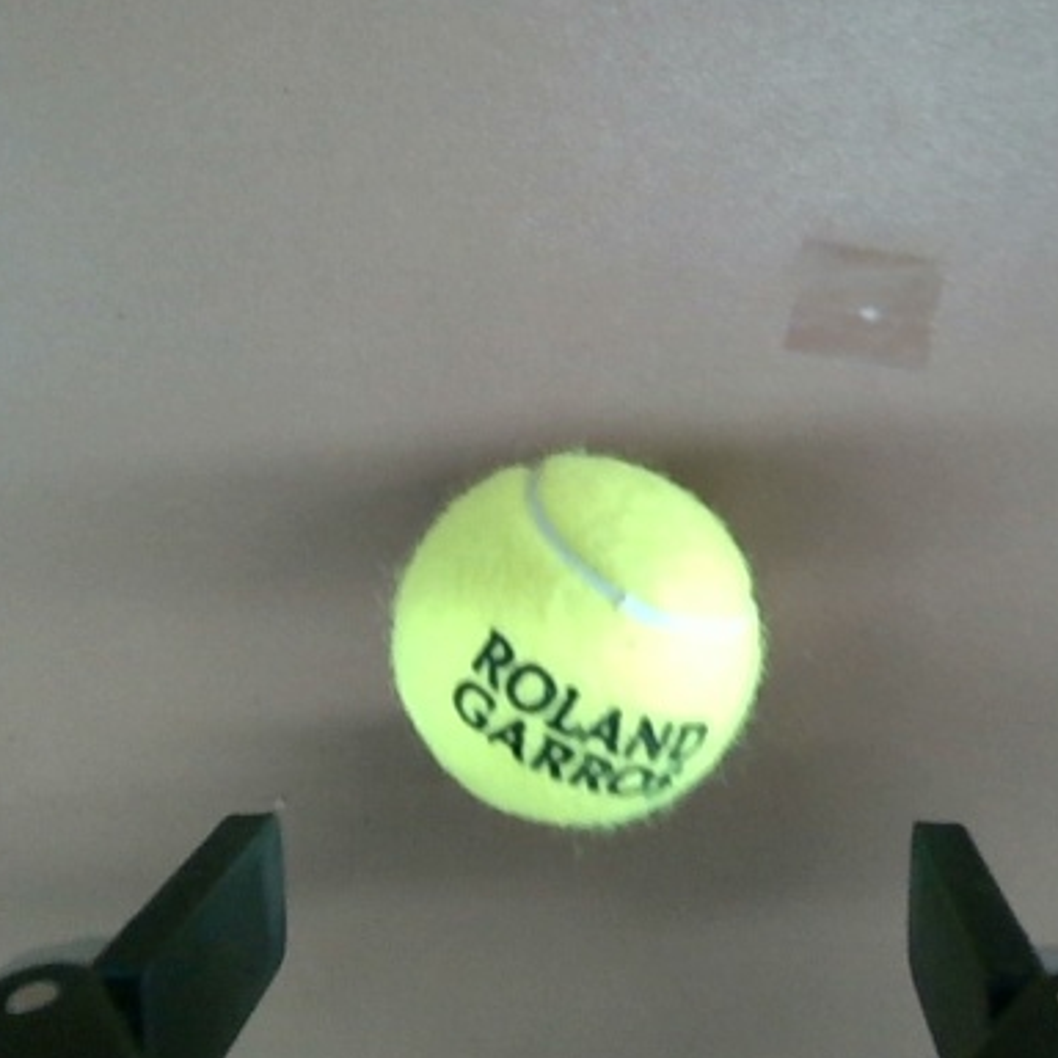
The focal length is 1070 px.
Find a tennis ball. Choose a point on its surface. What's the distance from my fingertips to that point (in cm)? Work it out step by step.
Where the fingertips would meet: pixel (606, 849), depth ≈ 16.4 cm
Tennis ball: pixel (574, 602), depth ≈ 17.3 cm
Forward = object depth − fingertip depth = 17.3 − 16.4 = 0.9 cm
Right of the fingertips ≈ -0.6 cm
Down from the fingertips ≈ -3.7 cm
Straight-line distance = √(forward² + right² + down²) = √(0.9² + (-0.6)² + (-3.7)²) = 3.9 cm
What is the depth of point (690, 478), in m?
0.230
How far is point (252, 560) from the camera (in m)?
0.239
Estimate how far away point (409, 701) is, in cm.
18.7
